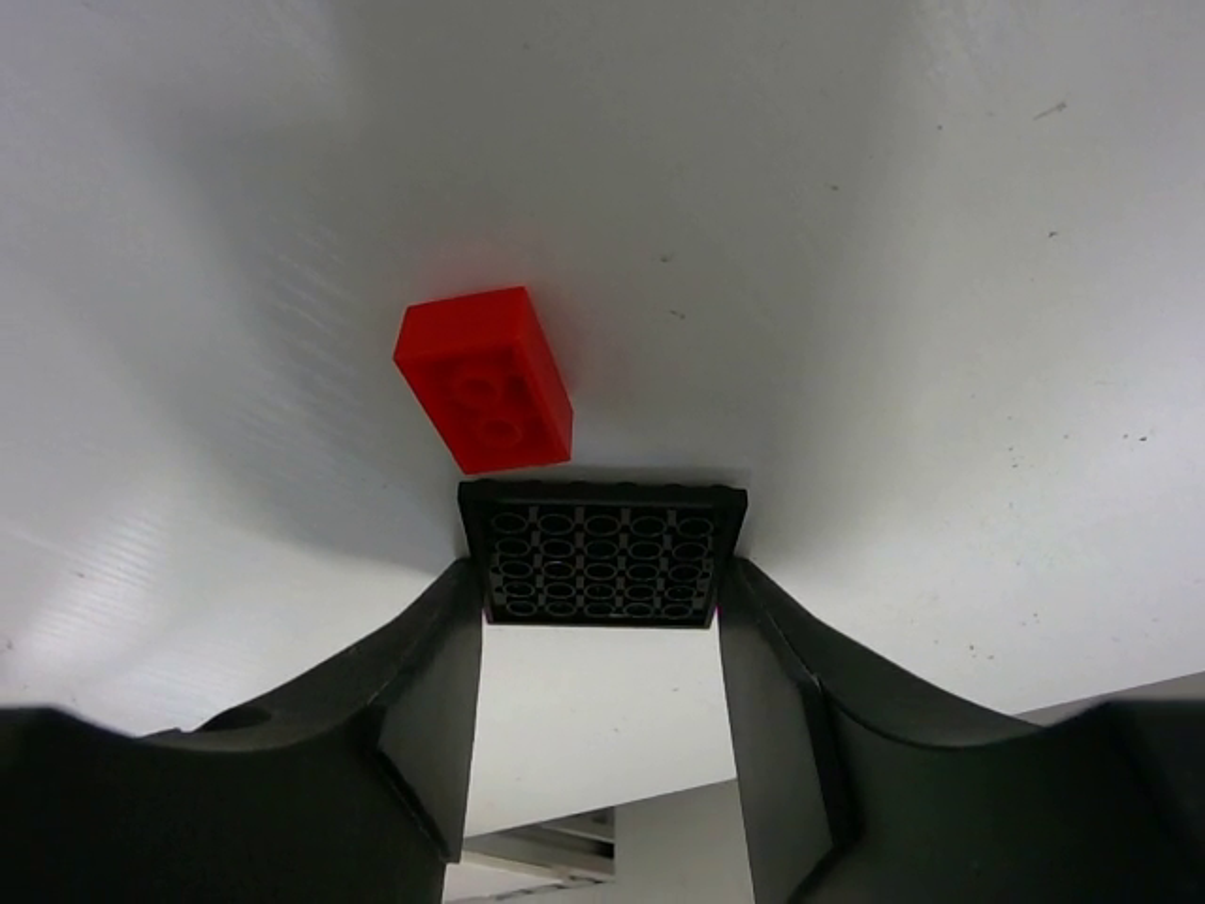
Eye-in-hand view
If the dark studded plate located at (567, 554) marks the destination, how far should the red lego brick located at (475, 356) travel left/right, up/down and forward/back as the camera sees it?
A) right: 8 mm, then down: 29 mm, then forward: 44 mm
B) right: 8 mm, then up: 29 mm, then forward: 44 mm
A)
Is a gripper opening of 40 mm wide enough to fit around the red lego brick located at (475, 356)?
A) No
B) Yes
B)
